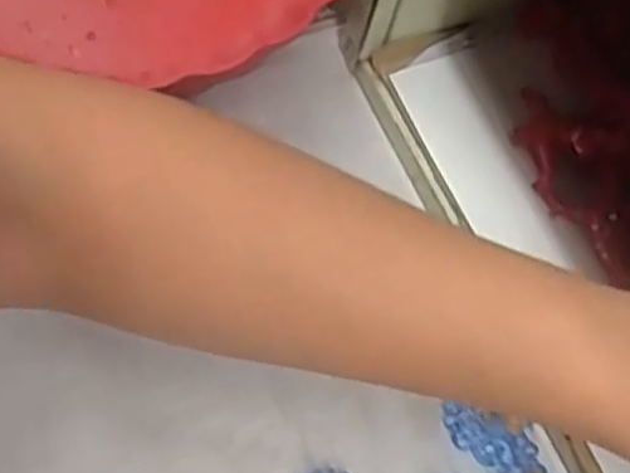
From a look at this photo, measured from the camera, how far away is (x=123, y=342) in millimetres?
332

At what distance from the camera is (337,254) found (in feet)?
0.820

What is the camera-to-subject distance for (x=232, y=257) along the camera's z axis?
0.250 m

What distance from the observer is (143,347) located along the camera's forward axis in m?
0.331

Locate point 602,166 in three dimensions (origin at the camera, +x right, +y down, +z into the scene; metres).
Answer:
(0.116, -0.027, 0.355)

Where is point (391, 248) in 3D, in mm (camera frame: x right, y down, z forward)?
(22, 4, 250)

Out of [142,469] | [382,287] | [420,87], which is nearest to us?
[382,287]

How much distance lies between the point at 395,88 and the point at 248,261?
157 mm

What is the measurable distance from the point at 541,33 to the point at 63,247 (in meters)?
0.248

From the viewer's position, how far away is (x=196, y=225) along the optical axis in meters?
0.246

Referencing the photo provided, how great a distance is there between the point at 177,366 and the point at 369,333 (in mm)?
108

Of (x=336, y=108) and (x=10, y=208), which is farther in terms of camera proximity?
(x=336, y=108)

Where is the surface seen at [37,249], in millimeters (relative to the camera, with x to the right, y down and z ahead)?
(-85, 4, 239)

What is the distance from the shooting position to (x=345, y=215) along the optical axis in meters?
0.251

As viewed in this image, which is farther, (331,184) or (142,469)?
(142,469)

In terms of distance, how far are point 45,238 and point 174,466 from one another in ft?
0.393

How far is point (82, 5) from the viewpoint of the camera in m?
0.392

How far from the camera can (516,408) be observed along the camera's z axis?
0.252 metres

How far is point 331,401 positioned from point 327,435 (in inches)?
0.55

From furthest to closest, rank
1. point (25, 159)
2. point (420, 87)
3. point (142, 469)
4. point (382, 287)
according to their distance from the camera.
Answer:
1. point (420, 87)
2. point (142, 469)
3. point (382, 287)
4. point (25, 159)

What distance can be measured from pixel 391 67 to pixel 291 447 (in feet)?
0.580

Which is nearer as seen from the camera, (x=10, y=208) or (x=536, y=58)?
(x=10, y=208)

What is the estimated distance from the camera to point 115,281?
251 millimetres
